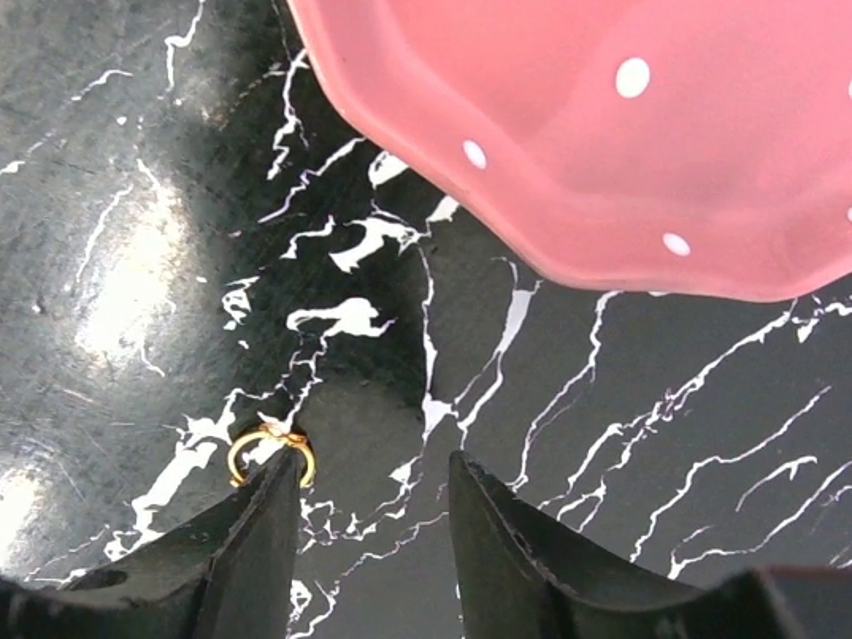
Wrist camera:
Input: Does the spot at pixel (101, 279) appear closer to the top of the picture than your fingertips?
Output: yes
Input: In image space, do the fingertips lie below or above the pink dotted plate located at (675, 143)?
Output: below
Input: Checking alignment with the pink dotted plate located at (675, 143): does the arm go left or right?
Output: right
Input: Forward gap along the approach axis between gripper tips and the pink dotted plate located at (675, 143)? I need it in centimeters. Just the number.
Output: 3.5
